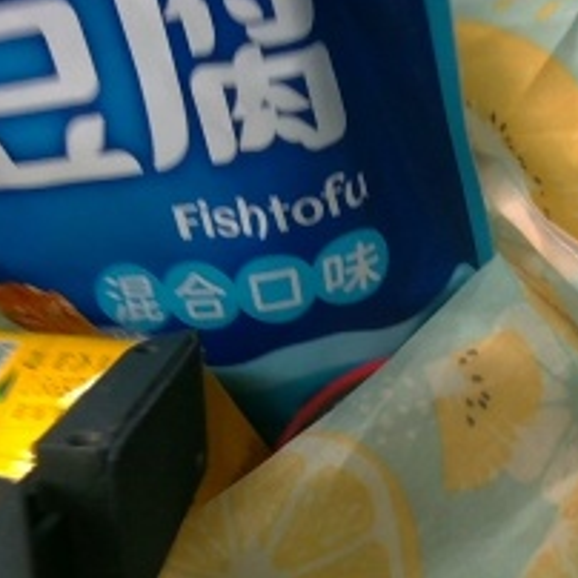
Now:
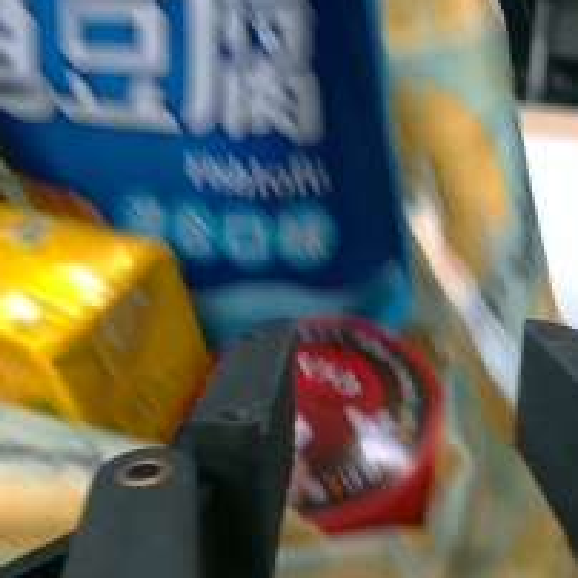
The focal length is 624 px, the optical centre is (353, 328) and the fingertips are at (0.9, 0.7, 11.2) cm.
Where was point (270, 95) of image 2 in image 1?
[260, 90]
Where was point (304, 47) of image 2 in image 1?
[299, 7]
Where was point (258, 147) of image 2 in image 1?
[261, 166]
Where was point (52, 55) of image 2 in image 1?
out of view
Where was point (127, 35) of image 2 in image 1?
[28, 56]
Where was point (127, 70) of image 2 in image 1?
[42, 104]
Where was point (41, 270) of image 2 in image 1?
[12, 420]
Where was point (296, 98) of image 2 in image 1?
[301, 86]
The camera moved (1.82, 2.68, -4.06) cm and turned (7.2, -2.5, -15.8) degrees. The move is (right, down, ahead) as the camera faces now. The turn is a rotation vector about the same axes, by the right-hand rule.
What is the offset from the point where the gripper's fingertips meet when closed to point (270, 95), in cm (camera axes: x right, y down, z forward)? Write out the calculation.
Match in image 1: (260, 90)
Lens distortion: small
Without the rotation = (260, 90) rotated by (-7.2, 2.5, 15.8) degrees = (345, 164)
Shift in x = 345 − 270 = 75 px
Pixels from centre = 345 − 353 = -8 px
Depth = (focal length × move right − pixels from centre × move ahead) / shift = (624 × 1.82 − (-8) × (-4.06)) / 75 = (1135.68 − 32.48) / 75 = 1103.2 / 75 = 14.7 cm
Right of the camera = (x − centre x) × depth / focal length = (270 − 353) × 14.7 / 624 = -2.0 cm
Down from the camera = (y − centre y) × depth / focal length = (95 − 328) × 14.7 / 624 = -5.5 cm
Offset = (right, down, depth) − fingertips = (-2.0, -5.5, 14.7) − (0.9, 0.7, 11.2) = (-2.9, -6.2, 3.5) cm
Between the fingers? no
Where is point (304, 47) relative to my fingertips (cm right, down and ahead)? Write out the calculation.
Match in image 1: (299, 7)
Lens distortion: small
Without the rotation = (299, 7) rotated by (-7.2, 2.5, 15.8) degrees = (402, 101)
Shift in x = 402 − 304 = 98 px
Pixels from centre = 402 − 353 = 49 px
Depth = (focal length × move right − pixels from centre × move ahead) / shift = (624 × 1.82 − 49 × (-4.06)) / 98 = (1135.68 − (-198.94)) / 98 = 1334.62 / 98 = 13.6 cm
Right of the camera = (x − centre x) × depth / focal length = (304 − 353) × 13.6 / 624 = -1.1 cm
Down from the camera = (y − centre y) × depth / focal length = (47 − 328) × 13.6 / 624 = -6.1 cm
Offset = (right, down, depth) − fingertips = (-1.1, -6.1, 13.6) − (0.9, 0.7, 11.2) = (-2.0, -6.8, 2.4) cm
Between the fingers? no
